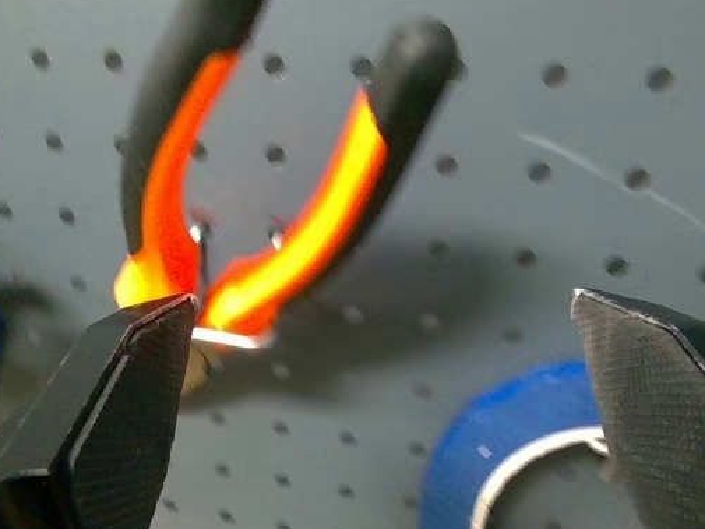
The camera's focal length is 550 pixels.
1. Let me know whether pixel [165, 311] is farther from the camera than 20cm.
no
2. does the camera sit more than 10cm from pixel [525, 71]
yes
3. the camera and pixel [524, 330] less than 37cm apart?
yes
4. Is the distance from the camera to pixel [450, 362] smaller than the distance from the camera to pixel [48, 441]?
no
5. Tell me if pixel [521, 16] is nearer to the camera than 30cm.
yes
6. How far does pixel [655, 91] lie from the point of view of this shot?
15.3cm
